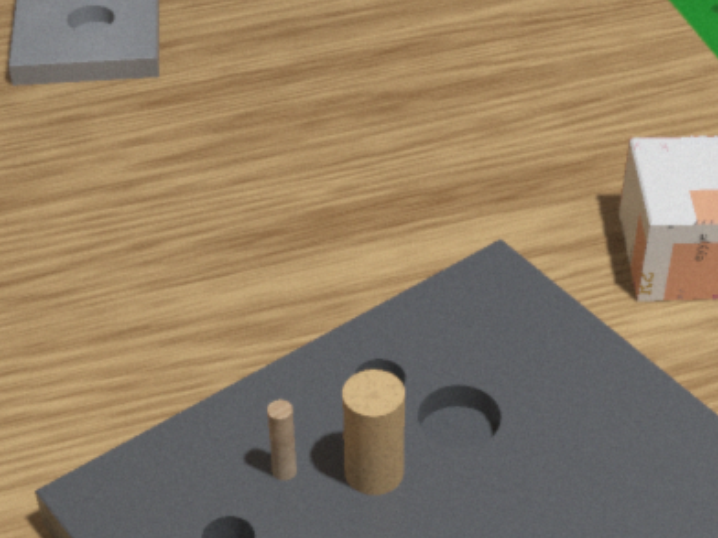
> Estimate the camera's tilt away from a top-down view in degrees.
about 47°
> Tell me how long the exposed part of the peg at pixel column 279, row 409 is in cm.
about 2.7 cm
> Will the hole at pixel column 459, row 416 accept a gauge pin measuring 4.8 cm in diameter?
nope
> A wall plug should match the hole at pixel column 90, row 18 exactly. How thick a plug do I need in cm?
about 1.9 cm
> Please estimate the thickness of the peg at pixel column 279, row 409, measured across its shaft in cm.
about 0.7 cm
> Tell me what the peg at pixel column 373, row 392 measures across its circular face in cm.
about 1.7 cm
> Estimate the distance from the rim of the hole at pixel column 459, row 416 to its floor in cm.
about 1.0 cm
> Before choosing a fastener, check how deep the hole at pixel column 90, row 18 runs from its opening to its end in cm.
about 0.8 cm
